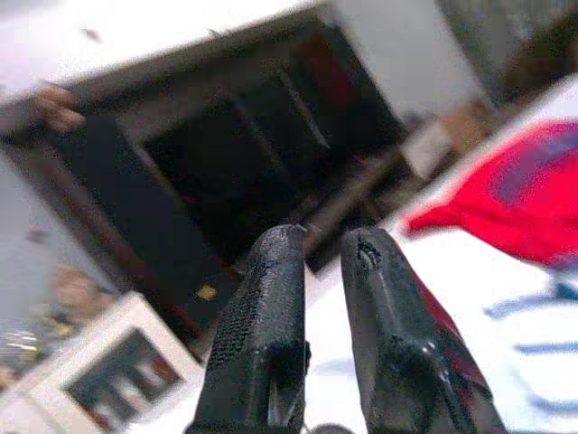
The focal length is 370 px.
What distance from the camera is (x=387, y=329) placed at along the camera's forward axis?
6.1 centimetres

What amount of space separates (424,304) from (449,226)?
0.60m

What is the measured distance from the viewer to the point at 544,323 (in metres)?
0.33

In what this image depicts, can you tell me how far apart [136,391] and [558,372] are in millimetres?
1212

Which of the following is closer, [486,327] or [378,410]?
[378,410]

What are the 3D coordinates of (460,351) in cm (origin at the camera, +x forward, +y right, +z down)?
(6.4, 2.9, 2.3)

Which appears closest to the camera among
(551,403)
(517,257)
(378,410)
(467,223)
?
(378,410)

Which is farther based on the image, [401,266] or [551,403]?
[551,403]

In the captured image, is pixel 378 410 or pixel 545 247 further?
pixel 545 247

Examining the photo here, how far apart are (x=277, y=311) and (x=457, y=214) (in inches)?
23.26

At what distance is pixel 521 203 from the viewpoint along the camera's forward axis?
1.605 ft

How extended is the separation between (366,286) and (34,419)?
4.078 ft

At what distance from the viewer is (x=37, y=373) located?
984mm

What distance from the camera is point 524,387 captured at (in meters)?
0.29

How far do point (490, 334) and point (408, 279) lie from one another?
0.35 metres

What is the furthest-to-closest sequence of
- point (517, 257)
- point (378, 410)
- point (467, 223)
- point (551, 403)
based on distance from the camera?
point (467, 223) > point (517, 257) > point (551, 403) > point (378, 410)

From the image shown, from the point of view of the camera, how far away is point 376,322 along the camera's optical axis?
0.06 meters

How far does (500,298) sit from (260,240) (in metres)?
0.39

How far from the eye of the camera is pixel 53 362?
1010 mm

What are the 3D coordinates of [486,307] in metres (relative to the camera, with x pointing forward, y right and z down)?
(0.392, 0.206, 0.096)

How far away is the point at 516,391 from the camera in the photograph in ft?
0.94

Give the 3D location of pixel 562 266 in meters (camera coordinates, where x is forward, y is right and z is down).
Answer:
(0.376, 0.276, 0.049)

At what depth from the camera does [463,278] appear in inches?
18.17
